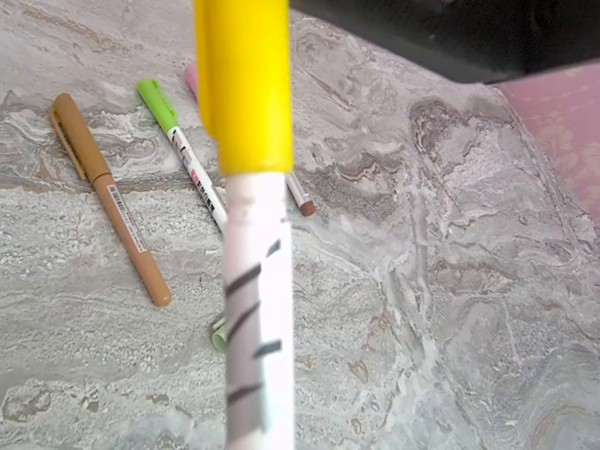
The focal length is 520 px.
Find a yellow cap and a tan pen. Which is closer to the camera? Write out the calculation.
Yellow cap: pixel (244, 5), depth ≈ 7.0 cm
Tan pen: pixel (110, 201), depth ≈ 30.0 cm
Compare the depths: 7.0 < 30.0
Answer: yellow cap
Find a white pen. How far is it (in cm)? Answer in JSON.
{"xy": [254, 323], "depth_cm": 7.1}
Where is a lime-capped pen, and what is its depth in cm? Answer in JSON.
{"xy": [177, 139], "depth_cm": 34.9}
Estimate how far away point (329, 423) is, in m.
0.310
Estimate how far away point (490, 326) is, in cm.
42.9
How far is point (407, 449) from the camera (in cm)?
32.8
